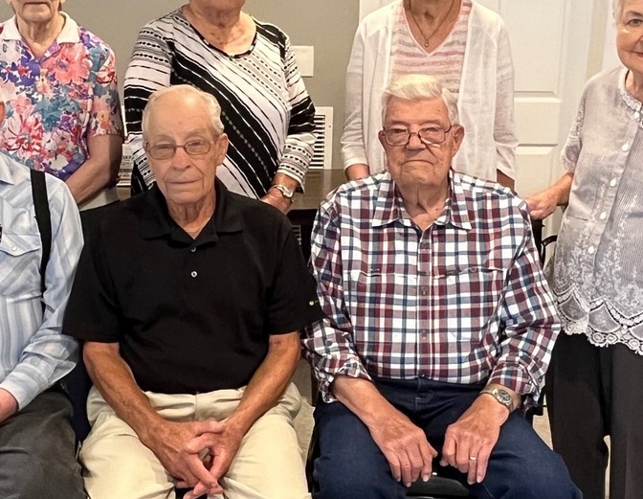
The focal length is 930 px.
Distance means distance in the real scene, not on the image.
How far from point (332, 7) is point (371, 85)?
1.70 meters

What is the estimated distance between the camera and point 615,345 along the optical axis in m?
2.17

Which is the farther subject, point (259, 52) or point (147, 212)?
point (259, 52)

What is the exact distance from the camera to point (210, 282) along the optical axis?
76.8 inches

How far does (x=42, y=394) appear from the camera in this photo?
1.99 metres

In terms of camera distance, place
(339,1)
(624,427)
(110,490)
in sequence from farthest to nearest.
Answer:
(339,1), (624,427), (110,490)

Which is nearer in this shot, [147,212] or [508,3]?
[147,212]

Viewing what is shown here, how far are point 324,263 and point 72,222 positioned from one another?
57 cm

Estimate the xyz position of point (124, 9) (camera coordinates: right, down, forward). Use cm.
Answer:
(-86, -105, 400)

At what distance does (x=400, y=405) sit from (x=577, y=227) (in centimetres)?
59

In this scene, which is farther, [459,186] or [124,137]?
[124,137]

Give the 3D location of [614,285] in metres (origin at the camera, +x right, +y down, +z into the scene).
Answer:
(0.65, 0.08, 2.14)

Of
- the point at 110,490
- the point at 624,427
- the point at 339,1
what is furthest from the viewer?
the point at 339,1

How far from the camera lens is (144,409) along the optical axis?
1.89 m

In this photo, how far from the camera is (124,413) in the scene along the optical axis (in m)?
1.90

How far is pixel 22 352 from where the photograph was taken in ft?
6.36

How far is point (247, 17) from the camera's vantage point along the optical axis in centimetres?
249

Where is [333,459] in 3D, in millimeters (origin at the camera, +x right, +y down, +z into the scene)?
(24, 424, 1875)

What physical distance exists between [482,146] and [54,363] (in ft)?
4.14

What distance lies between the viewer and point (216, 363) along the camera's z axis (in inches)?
77.8

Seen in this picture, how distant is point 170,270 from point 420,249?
0.54 m

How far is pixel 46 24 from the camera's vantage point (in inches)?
90.7

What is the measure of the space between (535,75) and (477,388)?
8.68 feet
